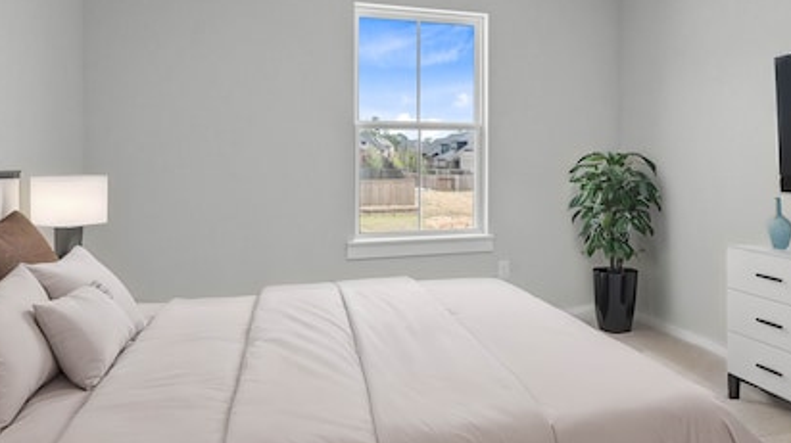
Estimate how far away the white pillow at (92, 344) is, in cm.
174.0
